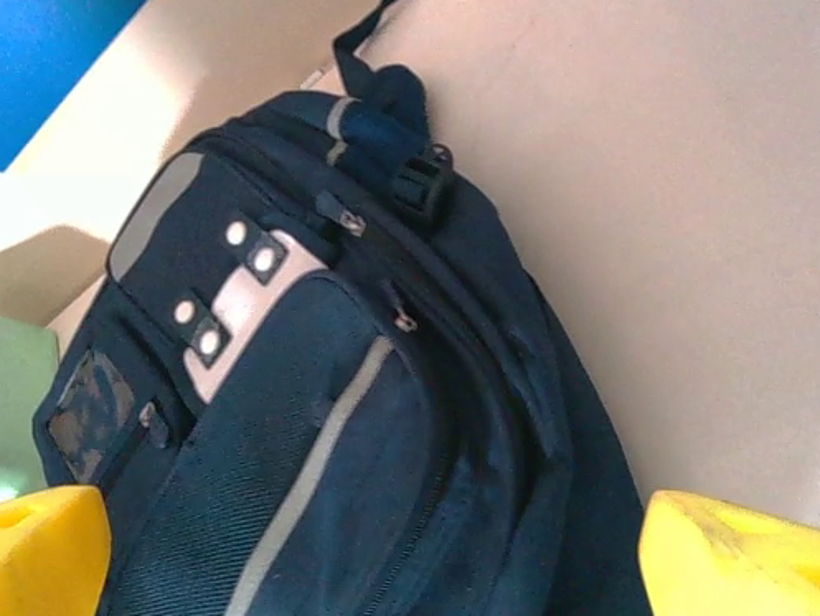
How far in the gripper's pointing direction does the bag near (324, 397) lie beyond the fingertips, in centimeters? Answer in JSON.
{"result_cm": 17.1}
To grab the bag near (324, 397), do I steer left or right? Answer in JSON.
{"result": "left"}
